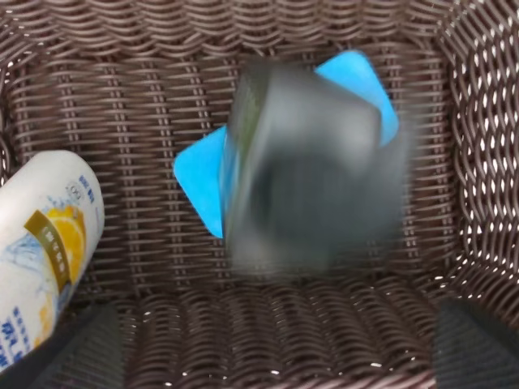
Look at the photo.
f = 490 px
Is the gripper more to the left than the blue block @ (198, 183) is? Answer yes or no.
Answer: no
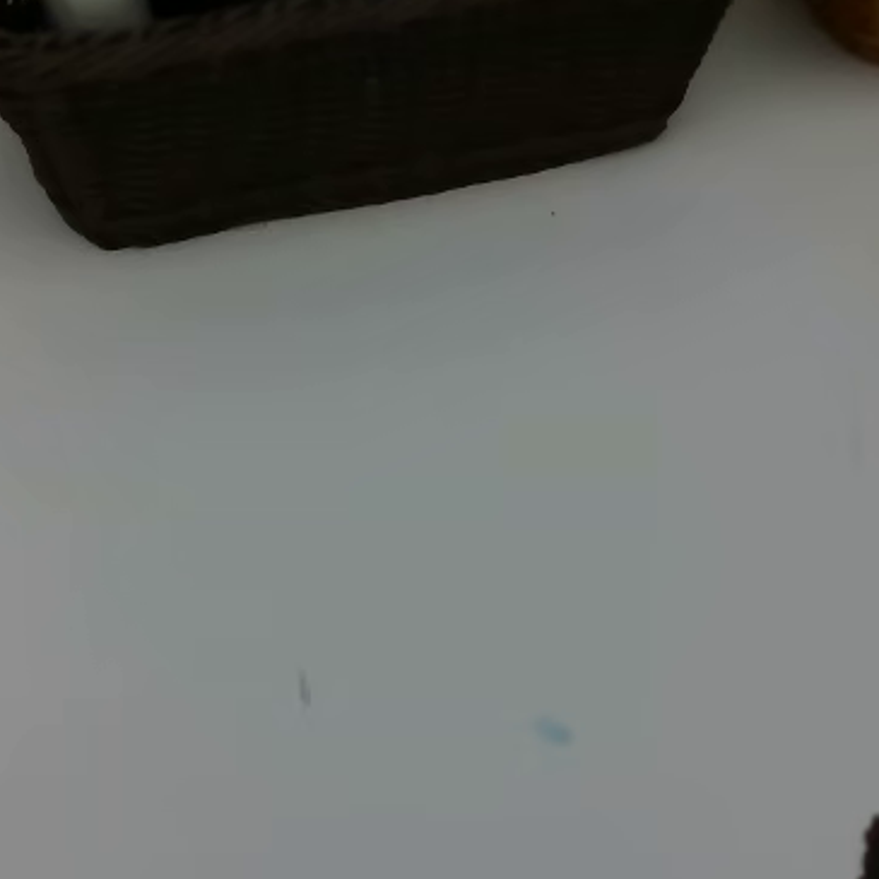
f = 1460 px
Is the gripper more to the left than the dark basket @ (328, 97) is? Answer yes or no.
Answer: no
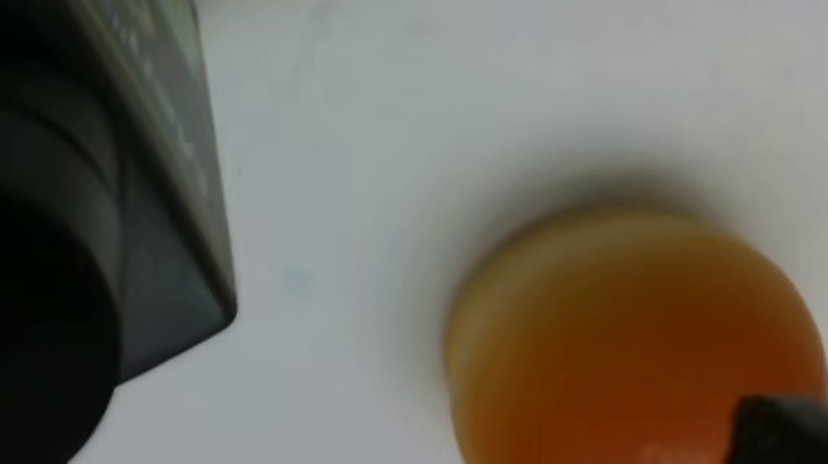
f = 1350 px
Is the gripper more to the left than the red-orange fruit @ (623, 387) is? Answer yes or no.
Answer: yes
